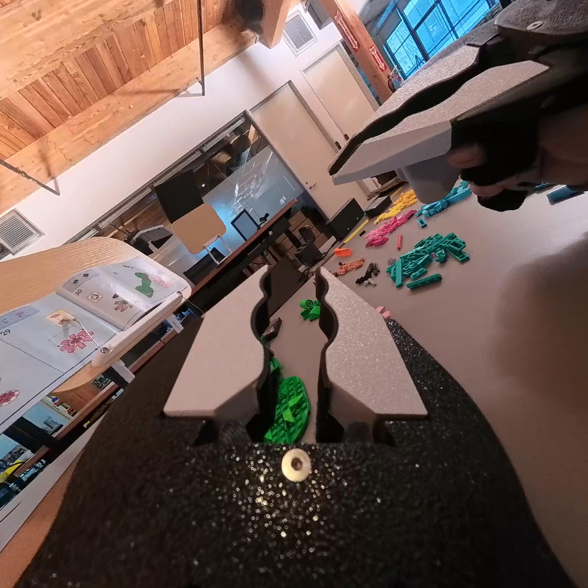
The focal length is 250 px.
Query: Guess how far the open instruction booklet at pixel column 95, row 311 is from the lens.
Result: Depth: 40.6 cm.
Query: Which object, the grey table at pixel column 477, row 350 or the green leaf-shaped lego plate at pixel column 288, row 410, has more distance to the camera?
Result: The green leaf-shaped lego plate, it's more distant.
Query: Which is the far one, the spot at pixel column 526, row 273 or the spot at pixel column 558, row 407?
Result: I think the spot at pixel column 526, row 273.
